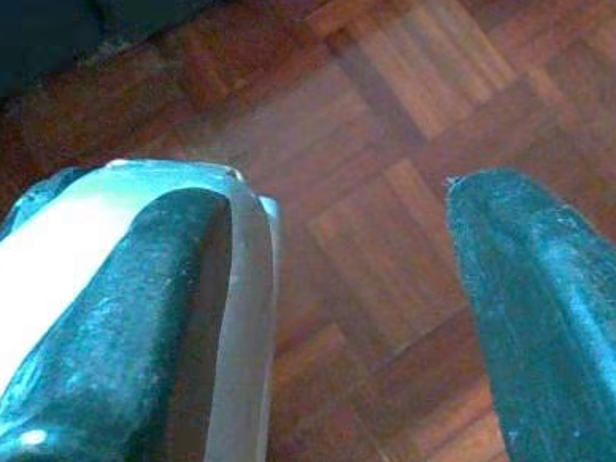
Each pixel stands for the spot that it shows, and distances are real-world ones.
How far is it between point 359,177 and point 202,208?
54.6 cm

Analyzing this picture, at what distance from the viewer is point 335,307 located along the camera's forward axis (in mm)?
594

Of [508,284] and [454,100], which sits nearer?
[508,284]

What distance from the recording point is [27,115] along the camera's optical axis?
0.607 m

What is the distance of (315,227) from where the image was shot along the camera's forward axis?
2.005 ft

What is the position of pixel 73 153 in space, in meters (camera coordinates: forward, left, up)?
(0.608, 0.221, 0.074)

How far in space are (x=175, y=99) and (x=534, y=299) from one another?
1.938 feet

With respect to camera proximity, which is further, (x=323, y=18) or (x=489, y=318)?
(x=323, y=18)

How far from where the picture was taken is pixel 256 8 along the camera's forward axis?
2.095ft

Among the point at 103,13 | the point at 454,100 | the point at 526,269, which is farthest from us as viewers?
the point at 454,100

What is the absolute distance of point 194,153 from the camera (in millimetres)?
619

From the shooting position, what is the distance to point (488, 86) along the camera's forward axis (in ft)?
2.120

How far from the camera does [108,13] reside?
21.07 inches

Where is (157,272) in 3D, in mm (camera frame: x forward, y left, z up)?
(68, 16, -4)

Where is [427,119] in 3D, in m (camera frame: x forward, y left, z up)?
(0.638, -0.121, 0.113)

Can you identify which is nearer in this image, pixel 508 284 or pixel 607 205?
pixel 508 284

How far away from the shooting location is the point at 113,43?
61.7 centimetres

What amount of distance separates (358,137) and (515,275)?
1.863 feet

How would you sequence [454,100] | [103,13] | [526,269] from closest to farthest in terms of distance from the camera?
[526,269], [103,13], [454,100]

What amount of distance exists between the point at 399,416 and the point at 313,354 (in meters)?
0.092

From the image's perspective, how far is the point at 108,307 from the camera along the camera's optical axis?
0.211 feet

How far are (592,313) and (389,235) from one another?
555 mm

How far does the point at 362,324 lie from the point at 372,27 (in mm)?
299
